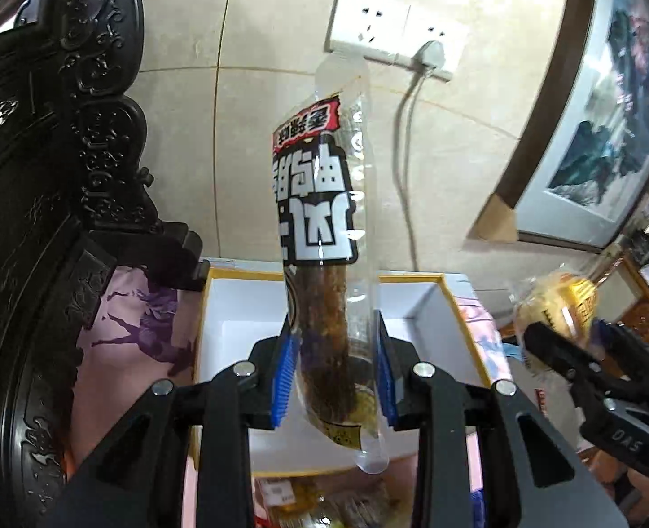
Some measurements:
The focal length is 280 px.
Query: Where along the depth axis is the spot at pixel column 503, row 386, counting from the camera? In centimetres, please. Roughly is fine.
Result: 6 cm.
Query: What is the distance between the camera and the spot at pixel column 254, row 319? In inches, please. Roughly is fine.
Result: 16 in.
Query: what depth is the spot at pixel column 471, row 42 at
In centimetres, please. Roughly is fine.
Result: 24 cm.
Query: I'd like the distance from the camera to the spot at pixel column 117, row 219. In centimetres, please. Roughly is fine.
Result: 31 cm.
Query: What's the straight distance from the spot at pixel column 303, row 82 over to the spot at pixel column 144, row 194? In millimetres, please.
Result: 247 mm.
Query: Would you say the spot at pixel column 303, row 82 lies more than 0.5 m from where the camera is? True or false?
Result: False.
